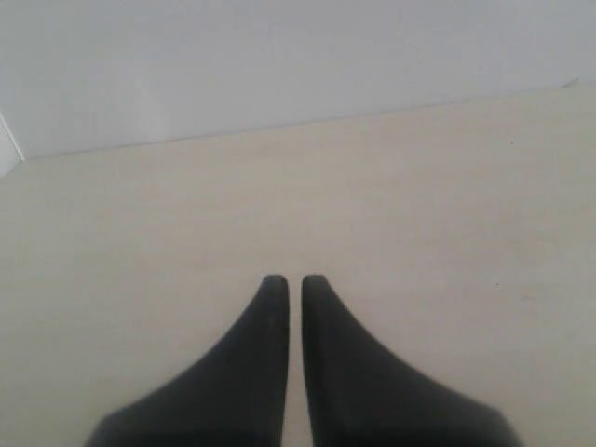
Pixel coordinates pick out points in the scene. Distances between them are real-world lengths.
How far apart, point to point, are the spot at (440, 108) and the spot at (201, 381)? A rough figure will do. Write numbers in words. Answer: Six hundred twenty-nine millimetres
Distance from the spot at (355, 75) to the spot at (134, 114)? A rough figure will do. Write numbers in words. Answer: Two hundred ninety-nine millimetres
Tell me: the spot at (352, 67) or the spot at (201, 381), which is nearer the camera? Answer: The spot at (201, 381)
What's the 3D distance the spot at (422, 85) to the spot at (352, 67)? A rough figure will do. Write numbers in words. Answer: Ninety-nine millimetres
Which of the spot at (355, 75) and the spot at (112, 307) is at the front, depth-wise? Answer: The spot at (112, 307)
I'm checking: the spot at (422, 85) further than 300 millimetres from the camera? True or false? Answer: True
